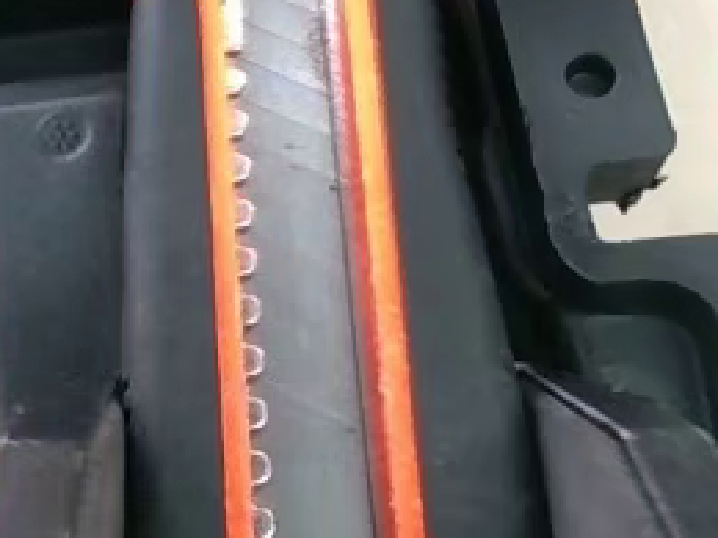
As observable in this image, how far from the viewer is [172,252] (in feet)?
0.306

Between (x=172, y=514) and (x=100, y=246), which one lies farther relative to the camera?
(x=100, y=246)

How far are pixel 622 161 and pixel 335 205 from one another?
3.0 cm

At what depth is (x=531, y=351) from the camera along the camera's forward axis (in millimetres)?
110

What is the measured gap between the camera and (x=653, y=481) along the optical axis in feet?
0.239

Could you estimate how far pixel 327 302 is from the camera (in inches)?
3.85

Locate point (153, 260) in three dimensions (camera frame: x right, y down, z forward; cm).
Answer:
(-1.8, -0.1, 9.3)

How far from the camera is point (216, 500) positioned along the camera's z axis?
0.276 feet

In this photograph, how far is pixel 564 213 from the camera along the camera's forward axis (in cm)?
10.9

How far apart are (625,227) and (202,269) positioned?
5.9 centimetres

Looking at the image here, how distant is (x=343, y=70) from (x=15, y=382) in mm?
43

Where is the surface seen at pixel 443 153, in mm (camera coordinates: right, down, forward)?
(7, -10, 100)

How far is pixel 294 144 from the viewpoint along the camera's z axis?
0.103 metres

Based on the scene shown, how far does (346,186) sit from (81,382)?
32 millimetres

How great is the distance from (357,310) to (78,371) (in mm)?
29

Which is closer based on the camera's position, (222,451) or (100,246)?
(222,451)

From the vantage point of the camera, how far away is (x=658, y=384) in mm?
107

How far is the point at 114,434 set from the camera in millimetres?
83

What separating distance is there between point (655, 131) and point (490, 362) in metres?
0.034

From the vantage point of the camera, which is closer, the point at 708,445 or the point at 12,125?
the point at 708,445

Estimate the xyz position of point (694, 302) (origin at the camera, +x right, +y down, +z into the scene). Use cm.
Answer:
(3.1, 0.3, 10.6)
